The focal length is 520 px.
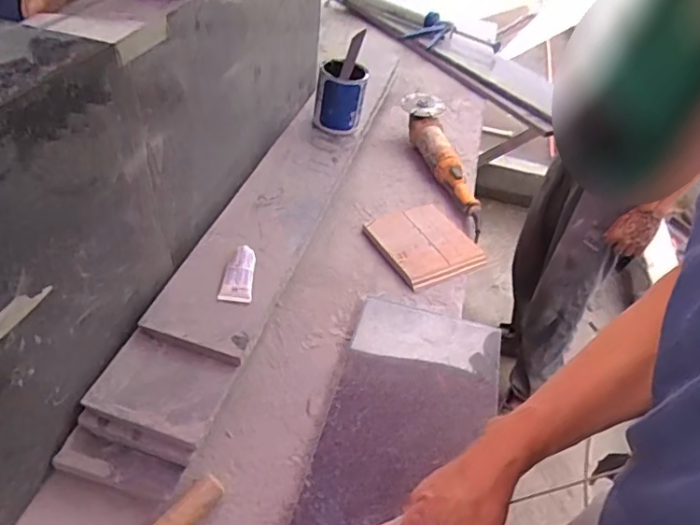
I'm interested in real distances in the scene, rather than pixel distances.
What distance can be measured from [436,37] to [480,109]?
44.3cm

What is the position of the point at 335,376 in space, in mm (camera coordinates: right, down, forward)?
(-21, 167, 769)

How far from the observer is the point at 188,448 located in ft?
2.002

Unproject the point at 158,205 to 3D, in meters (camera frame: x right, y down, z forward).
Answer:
(-0.260, -0.077, 0.711)

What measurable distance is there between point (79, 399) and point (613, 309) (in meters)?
1.970

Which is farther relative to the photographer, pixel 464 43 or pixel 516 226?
pixel 516 226

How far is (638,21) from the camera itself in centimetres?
111.6

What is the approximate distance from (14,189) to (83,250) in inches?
5.14

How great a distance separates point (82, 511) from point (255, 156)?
0.707 meters

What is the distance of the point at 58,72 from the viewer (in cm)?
46.6

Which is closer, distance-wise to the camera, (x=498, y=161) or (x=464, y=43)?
(x=464, y=43)

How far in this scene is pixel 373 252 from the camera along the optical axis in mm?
958

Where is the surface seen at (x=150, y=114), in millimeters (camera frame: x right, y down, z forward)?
(-240, -178, 630)

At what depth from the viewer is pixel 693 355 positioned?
0.289 metres

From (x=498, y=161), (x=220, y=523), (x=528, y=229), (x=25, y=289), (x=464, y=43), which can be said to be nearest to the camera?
(x=25, y=289)

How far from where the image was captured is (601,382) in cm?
44.4

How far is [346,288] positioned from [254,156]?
36.5 cm

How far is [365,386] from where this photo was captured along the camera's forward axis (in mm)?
736

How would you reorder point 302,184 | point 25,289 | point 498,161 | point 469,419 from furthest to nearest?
1. point 498,161
2. point 302,184
3. point 469,419
4. point 25,289

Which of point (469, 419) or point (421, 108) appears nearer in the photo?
point (469, 419)

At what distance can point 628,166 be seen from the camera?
1.188 meters

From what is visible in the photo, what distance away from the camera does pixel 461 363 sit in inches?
30.83

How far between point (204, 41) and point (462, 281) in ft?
1.878
